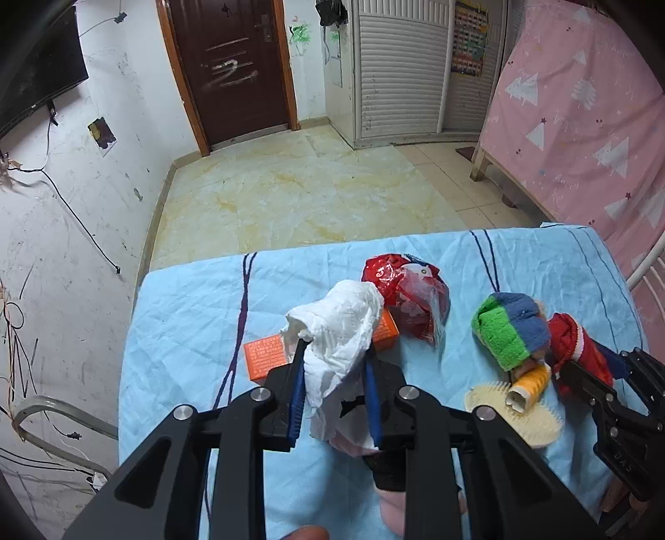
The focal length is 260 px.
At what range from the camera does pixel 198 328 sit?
0.174 metres

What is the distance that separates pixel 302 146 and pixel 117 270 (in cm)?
153.7

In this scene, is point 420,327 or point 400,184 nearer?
point 420,327

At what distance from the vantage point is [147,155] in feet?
4.318

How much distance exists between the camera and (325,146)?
5.745 ft

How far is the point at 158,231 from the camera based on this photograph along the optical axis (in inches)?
53.72

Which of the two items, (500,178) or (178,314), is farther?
(500,178)

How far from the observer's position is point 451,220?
4.171 ft

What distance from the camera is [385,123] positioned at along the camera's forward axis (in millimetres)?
1563

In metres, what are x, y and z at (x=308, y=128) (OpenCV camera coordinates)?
(-0.226, -1.359, 1.954)

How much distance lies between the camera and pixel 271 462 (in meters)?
0.124

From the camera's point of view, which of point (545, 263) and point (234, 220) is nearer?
point (545, 263)

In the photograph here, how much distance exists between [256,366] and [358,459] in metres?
0.082

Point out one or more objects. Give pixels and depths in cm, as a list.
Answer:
- crumpled white tissue (338, 328): 11.0 cm

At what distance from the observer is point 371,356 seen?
0.103 m

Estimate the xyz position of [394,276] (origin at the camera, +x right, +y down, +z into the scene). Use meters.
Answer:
(0.037, -0.004, 0.153)

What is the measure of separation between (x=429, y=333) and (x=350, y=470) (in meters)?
0.101

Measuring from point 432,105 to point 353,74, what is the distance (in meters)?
0.686
